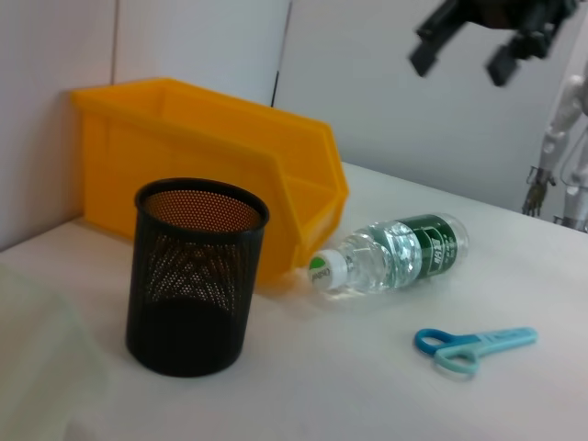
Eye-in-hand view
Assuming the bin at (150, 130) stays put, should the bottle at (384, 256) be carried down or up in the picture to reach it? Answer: up
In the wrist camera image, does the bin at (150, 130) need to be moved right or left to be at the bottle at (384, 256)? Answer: right
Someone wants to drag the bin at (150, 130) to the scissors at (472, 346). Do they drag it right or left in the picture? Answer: right
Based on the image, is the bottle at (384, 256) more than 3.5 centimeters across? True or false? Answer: true
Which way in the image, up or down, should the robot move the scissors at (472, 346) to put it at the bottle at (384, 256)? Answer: up
